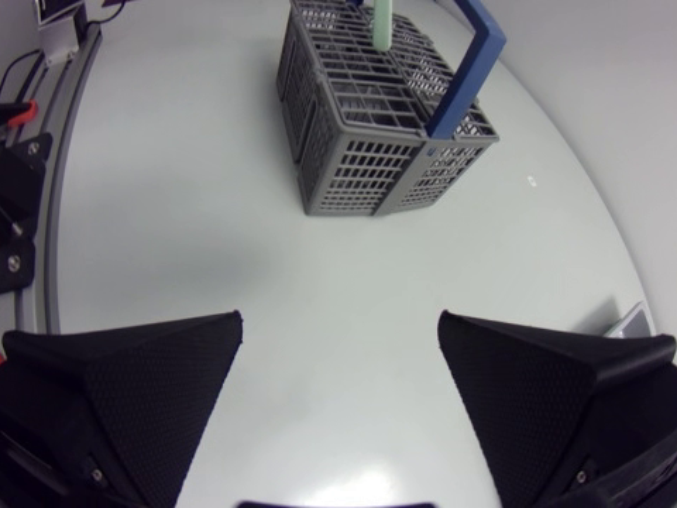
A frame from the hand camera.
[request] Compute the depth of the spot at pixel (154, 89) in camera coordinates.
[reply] Approximately 0.307 meters.
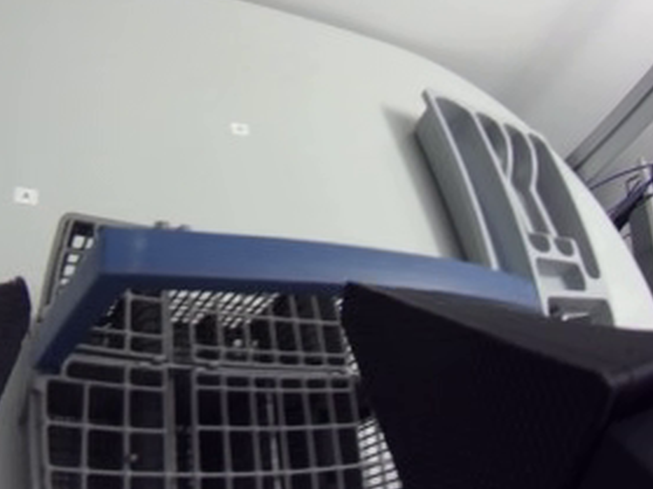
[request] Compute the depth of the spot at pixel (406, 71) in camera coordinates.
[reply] Approximately 0.815 meters.
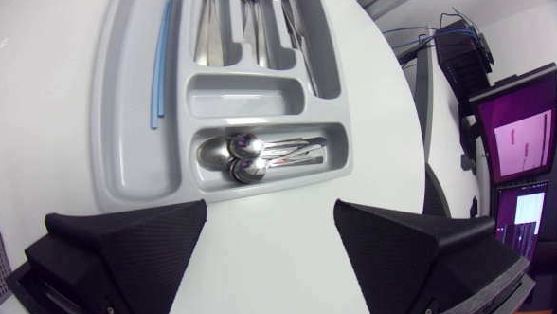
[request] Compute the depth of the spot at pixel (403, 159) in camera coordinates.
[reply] Approximately 0.388 meters.
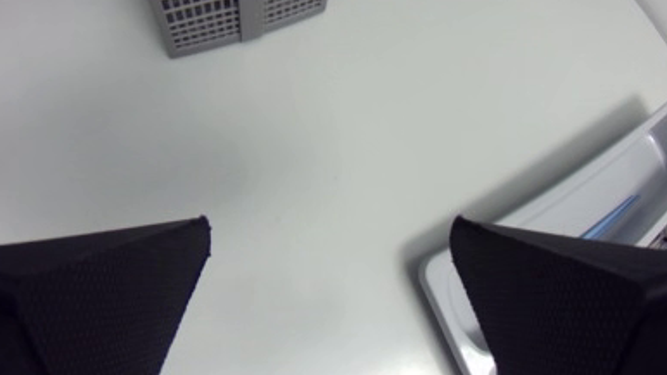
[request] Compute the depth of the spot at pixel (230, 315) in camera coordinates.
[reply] Approximately 0.252 meters.
